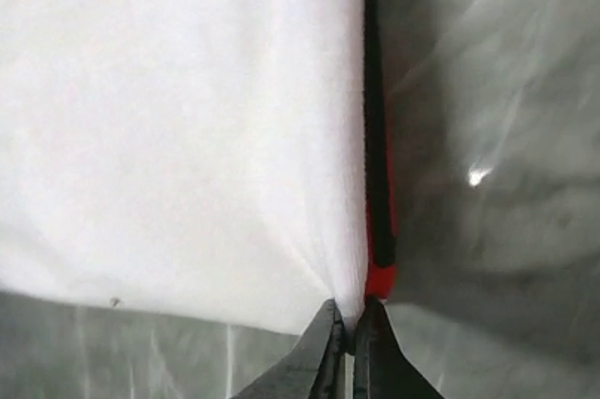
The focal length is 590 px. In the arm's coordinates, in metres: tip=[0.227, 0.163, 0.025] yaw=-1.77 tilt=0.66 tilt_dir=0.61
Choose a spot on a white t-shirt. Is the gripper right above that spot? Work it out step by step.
White t-shirt: at (142, 97)
Going straight down, the gripper lands at: (383, 289)
Error right in the picture ≈ -0.076 m
Error up in the picture ≈ 0.047 m
Picture right, in the arm's axes = (cos(yaw), sin(yaw)) = (cos(-1.77), sin(-1.77)) = (-0.198, -0.980)
Picture up, in the arm's axes = (-sin(yaw), cos(yaw)) = (0.980, -0.198)
Move = error right × picture right + error up × picture up = -0.076 × (-0.198, -0.980) + 0.047 × (0.980, -0.198) = (0.061, 0.065) m
New position = tip + move = (0.227, 0.163) + (0.061, 0.065) = (0.288, 0.228) m
Length of the move = √(0.061² + 0.065²) = 0.089 m
Lined up (within 0.02 m)? 0.089 ≥ 0.02, so no
